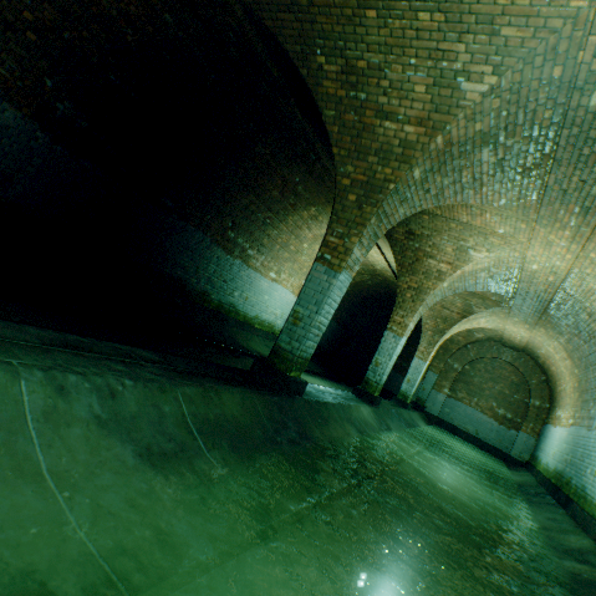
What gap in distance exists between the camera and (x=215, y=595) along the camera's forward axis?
2.01 metres

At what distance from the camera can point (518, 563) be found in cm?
436

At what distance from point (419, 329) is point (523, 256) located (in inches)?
449

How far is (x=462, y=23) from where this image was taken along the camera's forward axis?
3.89 metres

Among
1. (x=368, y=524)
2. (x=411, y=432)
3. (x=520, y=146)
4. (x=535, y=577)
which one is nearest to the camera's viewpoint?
(x=368, y=524)

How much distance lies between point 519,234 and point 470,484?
5427 mm

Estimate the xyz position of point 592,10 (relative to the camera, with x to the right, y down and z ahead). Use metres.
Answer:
(2.50, -2.43, 3.22)

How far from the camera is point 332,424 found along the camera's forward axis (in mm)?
6020

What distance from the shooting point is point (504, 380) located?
17591 millimetres

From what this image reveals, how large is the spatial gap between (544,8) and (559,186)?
266cm

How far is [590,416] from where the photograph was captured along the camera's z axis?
9604mm

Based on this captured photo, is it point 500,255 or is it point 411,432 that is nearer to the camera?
point 500,255

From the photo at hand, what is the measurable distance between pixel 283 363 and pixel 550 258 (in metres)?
5.72

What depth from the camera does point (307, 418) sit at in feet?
17.6

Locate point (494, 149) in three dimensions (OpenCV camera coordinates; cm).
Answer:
(261, -197, 514)

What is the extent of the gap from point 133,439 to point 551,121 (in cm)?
534

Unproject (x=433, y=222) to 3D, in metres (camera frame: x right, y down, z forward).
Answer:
(3.03, -1.69, 8.70)

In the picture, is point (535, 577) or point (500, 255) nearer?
point (535, 577)

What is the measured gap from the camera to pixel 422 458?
8.83 meters

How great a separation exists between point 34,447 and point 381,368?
866 cm

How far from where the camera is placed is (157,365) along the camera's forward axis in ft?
12.0

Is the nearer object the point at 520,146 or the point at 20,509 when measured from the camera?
the point at 20,509

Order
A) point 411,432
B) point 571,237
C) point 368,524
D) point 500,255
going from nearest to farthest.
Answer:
1. point 368,524
2. point 571,237
3. point 500,255
4. point 411,432
